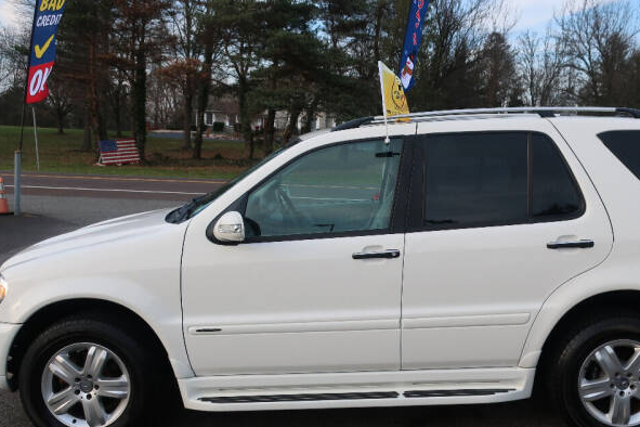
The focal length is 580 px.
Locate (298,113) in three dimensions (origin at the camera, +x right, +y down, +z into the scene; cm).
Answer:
(-114, -541, 3134)

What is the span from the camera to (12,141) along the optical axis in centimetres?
4747

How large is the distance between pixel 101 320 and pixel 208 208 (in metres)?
0.84

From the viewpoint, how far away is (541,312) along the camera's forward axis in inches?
123

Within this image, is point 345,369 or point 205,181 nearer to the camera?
point 345,369

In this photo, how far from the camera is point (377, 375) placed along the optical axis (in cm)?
320

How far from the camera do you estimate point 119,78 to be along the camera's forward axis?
31.0 meters

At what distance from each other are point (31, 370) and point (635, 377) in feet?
10.9

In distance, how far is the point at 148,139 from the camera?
52.3 metres

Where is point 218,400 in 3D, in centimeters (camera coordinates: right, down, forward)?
(-55, 102, 326)

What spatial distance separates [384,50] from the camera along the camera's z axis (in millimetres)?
36971

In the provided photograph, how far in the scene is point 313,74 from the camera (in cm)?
3019

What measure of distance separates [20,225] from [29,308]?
27.1ft

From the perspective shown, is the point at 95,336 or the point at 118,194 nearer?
the point at 95,336

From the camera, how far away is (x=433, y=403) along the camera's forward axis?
317 centimetres

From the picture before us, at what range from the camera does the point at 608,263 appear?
10.2ft

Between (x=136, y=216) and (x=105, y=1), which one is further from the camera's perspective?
(x=105, y=1)

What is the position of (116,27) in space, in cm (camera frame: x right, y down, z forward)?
(-1015, -931, 2961)

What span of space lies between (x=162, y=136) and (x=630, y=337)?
61533mm

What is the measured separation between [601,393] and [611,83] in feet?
149

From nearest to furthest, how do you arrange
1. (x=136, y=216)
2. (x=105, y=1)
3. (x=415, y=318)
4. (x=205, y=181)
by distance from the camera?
(x=415, y=318) < (x=136, y=216) < (x=205, y=181) < (x=105, y=1)

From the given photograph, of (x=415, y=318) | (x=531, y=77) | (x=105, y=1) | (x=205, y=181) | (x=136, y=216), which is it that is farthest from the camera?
(x=531, y=77)

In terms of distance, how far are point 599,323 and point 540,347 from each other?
351 millimetres
